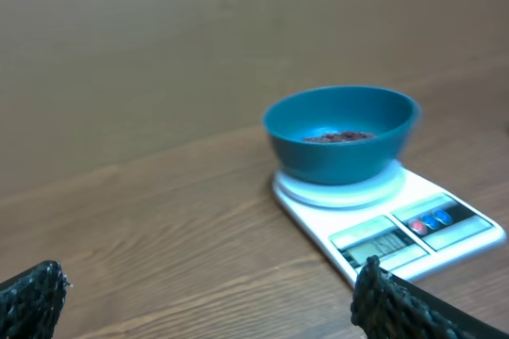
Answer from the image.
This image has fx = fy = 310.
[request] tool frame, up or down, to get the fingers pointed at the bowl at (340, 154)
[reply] Down.
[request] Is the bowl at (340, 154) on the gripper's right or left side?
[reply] Right.
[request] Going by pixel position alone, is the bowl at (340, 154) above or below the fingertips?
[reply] Above.
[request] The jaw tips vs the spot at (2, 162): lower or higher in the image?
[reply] Lower.
